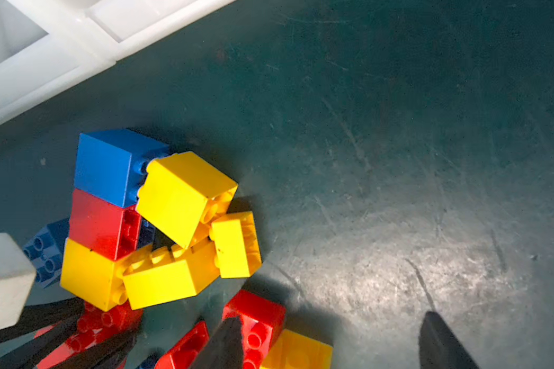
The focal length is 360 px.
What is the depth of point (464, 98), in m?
0.177
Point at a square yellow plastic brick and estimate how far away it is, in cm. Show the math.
Position in the image: (163, 278)
Edges: (124, 283), (214, 263)
Size in pixels = √((214 − 124)² + (283 − 263)²) = 92 px
Physical size ≈ 5.4 cm
Distance from the camera = focal length × physical size ÷ size in pixels = 360 × 5.4 ÷ 92 = 21.1 cm
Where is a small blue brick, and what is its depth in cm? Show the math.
Position in the image: (114, 152)
Edges: (78, 148), (145, 177)
Size in pixels = √((145 − 78)² + (177 − 148)²) = 73 px
Physical size ≈ 4.5 cm
Distance from the camera = focal length × physical size ÷ size in pixels = 360 × 4.5 ÷ 73 = 22.2 cm
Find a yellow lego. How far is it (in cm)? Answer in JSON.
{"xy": [297, 362], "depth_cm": 19.5}
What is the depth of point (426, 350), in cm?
8.3
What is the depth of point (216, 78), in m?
0.217
